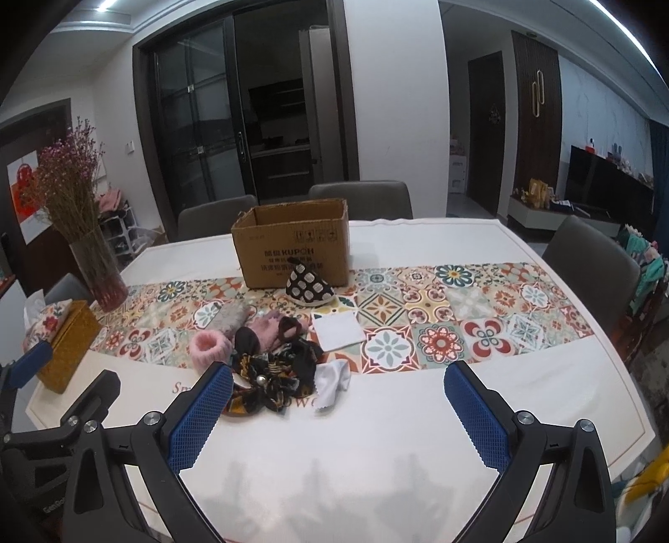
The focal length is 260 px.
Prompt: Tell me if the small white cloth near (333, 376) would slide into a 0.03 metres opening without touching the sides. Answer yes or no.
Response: No

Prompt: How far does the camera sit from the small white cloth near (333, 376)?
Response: Approx. 0.34 metres

